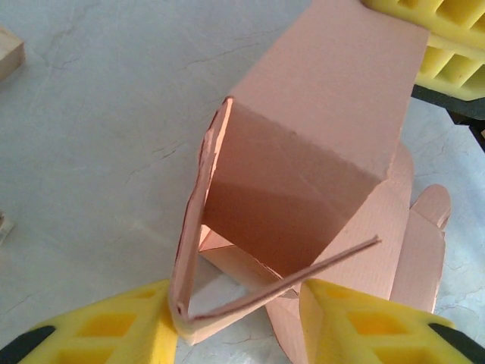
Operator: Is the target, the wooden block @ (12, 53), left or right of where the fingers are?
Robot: left
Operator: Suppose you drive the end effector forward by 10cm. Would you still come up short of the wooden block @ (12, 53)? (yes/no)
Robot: no
